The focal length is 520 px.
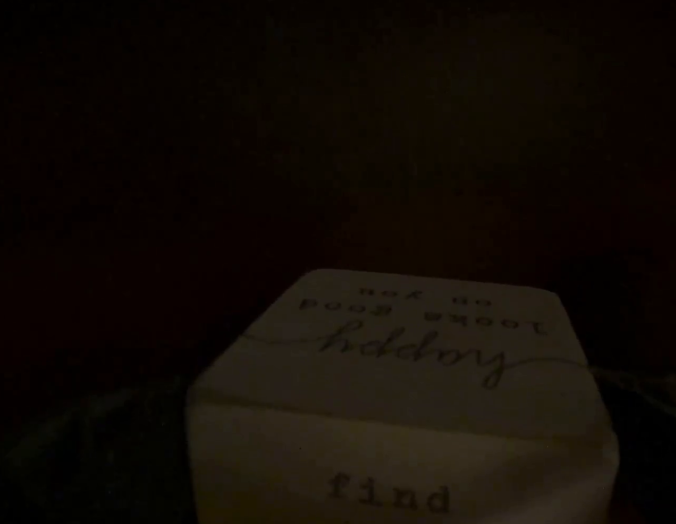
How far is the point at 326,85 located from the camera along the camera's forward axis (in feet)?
0.720

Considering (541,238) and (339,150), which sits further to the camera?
(541,238)

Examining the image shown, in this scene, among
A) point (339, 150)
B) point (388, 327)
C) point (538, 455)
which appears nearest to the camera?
point (538, 455)

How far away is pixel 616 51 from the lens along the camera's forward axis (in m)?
0.249

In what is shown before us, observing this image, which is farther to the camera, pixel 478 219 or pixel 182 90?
pixel 478 219

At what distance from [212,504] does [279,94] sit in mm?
166

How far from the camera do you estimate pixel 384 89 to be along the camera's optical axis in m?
0.226

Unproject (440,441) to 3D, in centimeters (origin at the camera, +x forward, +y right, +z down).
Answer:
(8.2, 1.6, 3.0)

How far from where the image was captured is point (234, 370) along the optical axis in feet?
0.318

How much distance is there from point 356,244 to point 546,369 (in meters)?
0.153

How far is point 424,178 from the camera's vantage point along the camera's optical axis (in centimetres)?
24.1

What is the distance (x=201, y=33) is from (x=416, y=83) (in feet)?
0.311

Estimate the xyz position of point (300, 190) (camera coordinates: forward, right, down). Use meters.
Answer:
(0.228, -0.017, -0.031)

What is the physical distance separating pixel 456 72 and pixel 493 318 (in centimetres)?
15.8

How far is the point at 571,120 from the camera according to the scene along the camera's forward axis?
253 millimetres

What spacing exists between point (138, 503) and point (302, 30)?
0.609 ft

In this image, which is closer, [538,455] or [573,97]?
[538,455]

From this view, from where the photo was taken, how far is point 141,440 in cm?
9.0

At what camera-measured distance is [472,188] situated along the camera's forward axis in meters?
0.248

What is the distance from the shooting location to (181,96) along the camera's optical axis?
20.7 cm

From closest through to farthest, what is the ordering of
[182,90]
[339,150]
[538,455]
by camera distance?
[538,455]
[182,90]
[339,150]

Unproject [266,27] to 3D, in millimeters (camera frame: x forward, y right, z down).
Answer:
(207, -31, -96)
